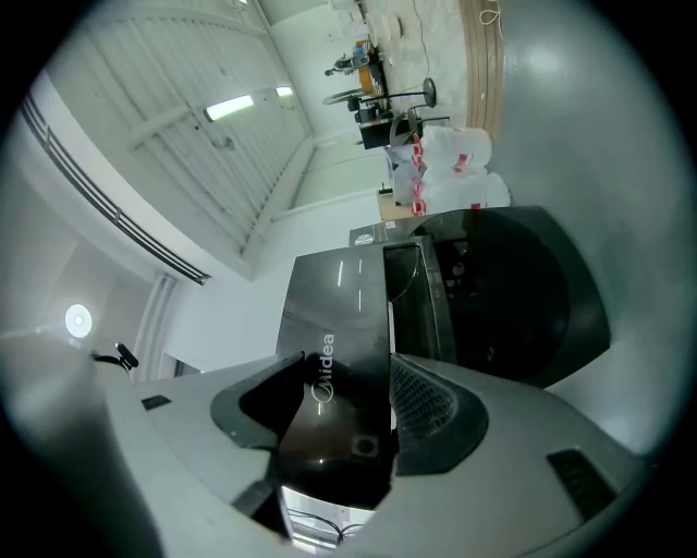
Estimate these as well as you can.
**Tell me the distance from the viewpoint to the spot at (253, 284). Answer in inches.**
76.0 inches

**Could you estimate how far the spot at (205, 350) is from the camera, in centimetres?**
164.4 centimetres

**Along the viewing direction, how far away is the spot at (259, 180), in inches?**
102.1 inches

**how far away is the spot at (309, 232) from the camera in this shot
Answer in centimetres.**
210.6 centimetres

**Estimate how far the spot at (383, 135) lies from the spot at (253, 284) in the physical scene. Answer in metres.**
3.201 metres

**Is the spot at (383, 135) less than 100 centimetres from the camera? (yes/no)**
no

